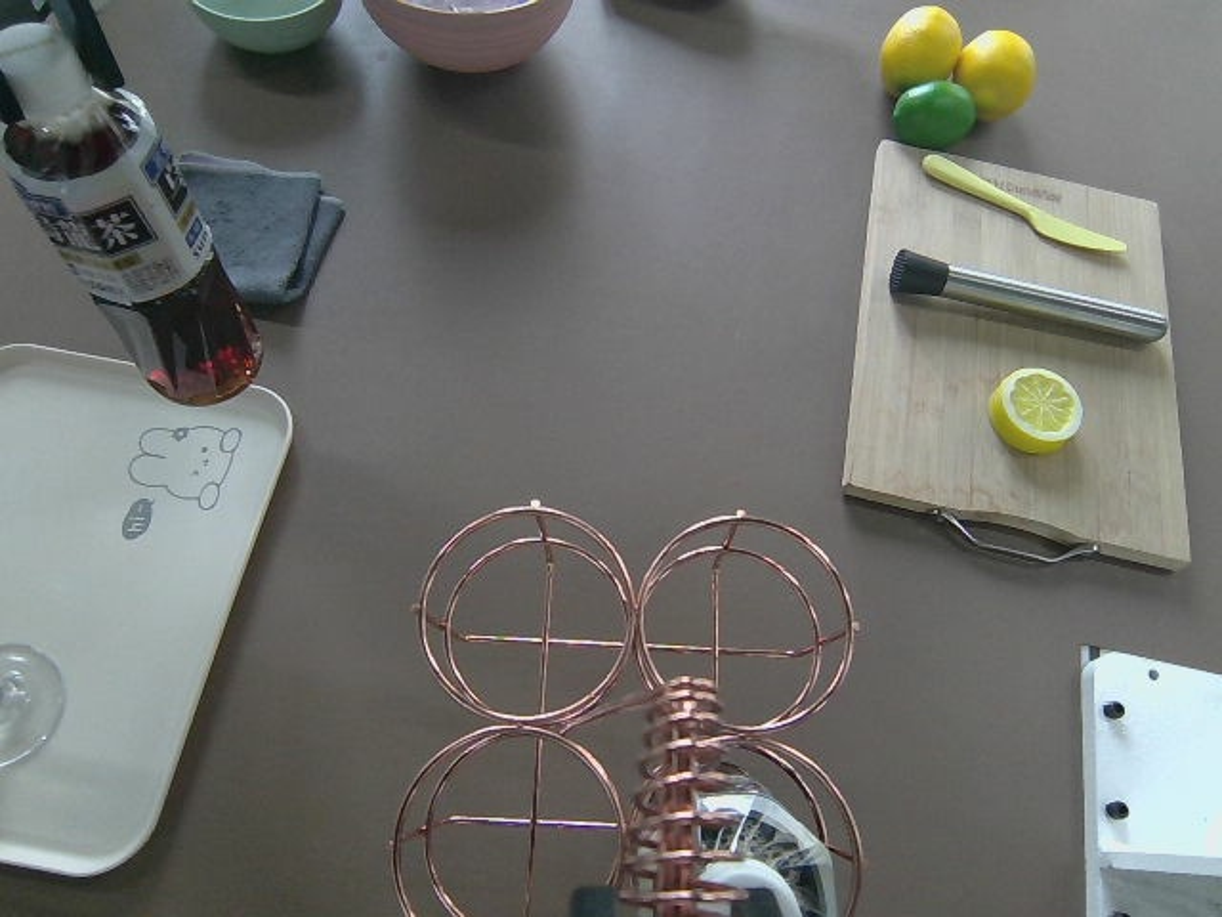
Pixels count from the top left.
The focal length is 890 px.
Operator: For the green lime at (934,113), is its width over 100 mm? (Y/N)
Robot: N.
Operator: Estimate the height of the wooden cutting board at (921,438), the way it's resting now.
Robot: 17 mm.
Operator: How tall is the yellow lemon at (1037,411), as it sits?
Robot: 38 mm.
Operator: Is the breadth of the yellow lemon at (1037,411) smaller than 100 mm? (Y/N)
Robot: Y.
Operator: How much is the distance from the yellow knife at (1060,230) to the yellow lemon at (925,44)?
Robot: 193 mm.
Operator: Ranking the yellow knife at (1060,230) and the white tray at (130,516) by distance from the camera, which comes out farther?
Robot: The yellow knife.
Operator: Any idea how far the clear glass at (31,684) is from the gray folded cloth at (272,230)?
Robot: 343 mm.
